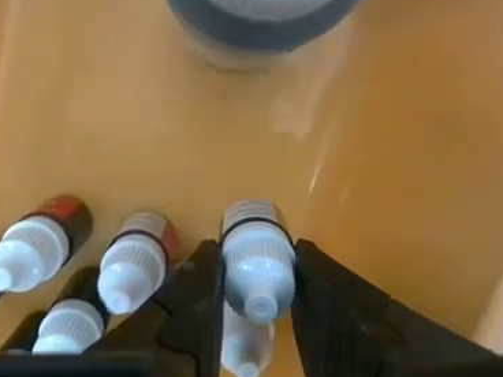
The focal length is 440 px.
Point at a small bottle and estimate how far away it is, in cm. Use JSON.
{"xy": [45, 238], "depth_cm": 12.3}
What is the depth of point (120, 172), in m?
0.148
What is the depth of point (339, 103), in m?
0.141
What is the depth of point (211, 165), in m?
0.147
